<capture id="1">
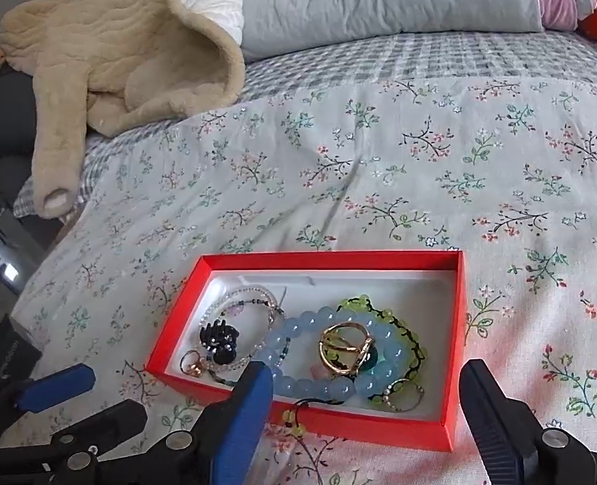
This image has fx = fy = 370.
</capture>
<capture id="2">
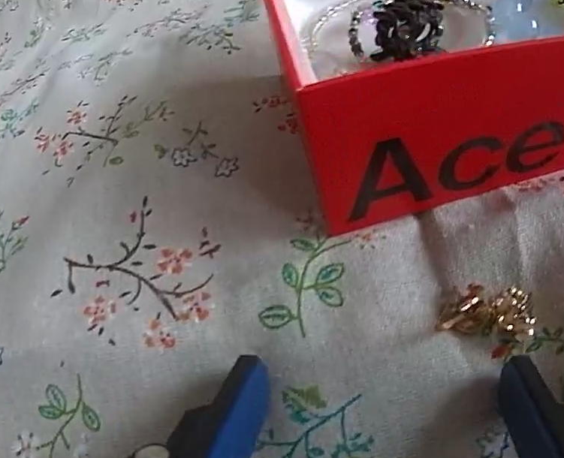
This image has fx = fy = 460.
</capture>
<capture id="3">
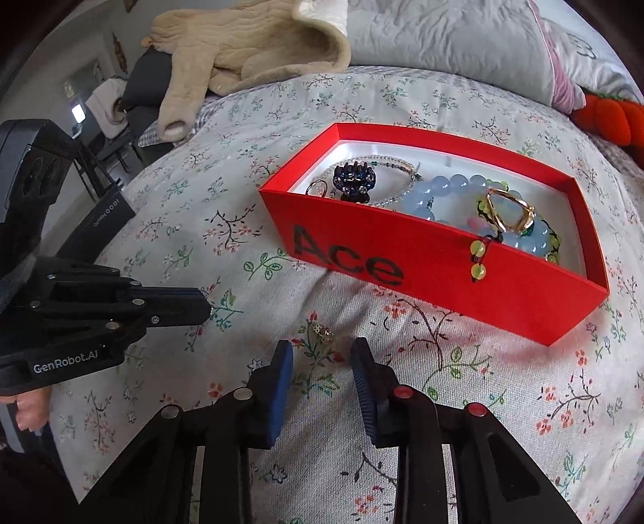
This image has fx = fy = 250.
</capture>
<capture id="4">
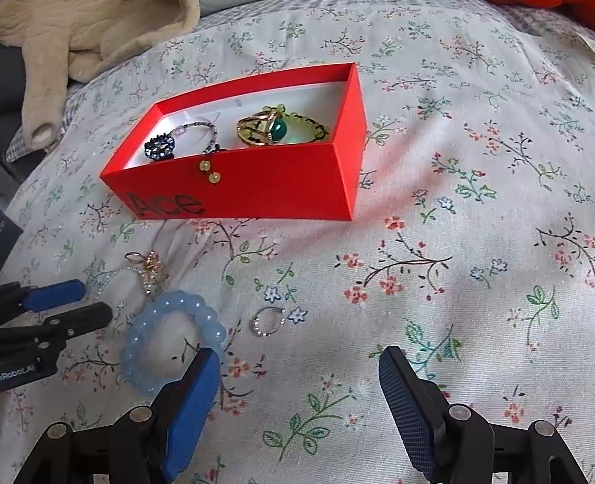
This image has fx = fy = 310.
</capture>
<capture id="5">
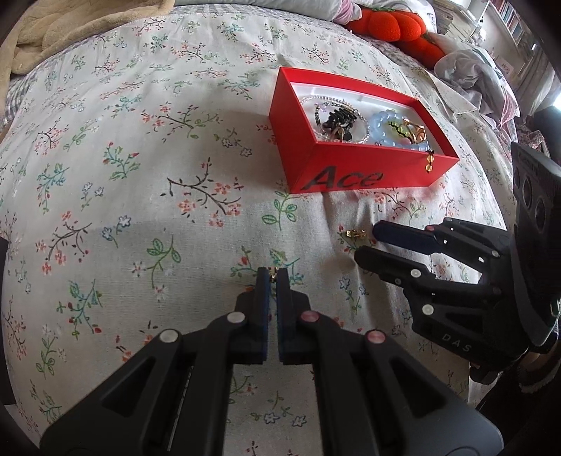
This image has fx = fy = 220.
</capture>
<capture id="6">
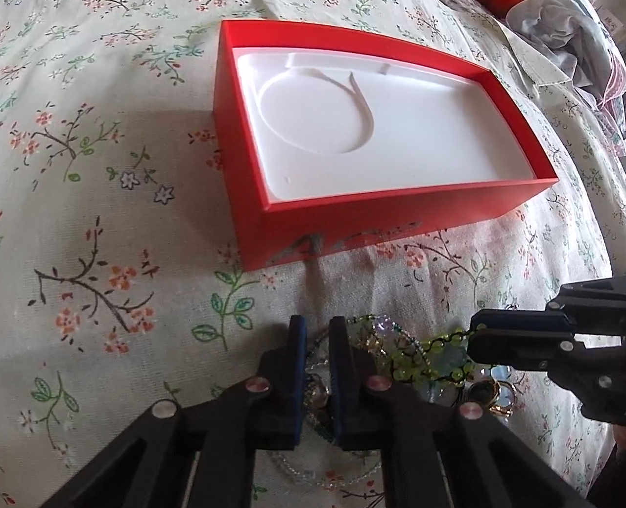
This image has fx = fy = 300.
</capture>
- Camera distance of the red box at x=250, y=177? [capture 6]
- 7.8 cm
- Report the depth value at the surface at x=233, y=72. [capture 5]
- 23.1 cm
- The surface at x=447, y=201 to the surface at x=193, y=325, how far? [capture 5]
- 28.6 cm
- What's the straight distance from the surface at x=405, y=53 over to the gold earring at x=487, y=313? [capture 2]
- 7.7 cm
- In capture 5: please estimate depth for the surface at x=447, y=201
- 19.8 cm
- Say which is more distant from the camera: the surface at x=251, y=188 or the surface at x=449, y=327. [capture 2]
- the surface at x=251, y=188
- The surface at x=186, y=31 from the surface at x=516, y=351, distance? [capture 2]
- 22.4 cm
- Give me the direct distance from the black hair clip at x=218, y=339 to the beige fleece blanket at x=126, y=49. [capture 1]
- 93.0 cm
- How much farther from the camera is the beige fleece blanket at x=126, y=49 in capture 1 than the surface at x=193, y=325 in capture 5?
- 70.1 cm
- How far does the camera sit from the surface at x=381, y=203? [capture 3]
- 12.3 cm
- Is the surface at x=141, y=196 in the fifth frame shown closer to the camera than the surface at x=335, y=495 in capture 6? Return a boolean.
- false
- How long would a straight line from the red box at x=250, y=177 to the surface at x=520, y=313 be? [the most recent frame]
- 13.8 cm
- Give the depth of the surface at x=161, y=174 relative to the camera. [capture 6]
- 11.9 cm
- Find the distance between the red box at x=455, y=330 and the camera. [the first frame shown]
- 14.5 cm
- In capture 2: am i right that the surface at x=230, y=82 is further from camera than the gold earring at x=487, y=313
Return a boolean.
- true
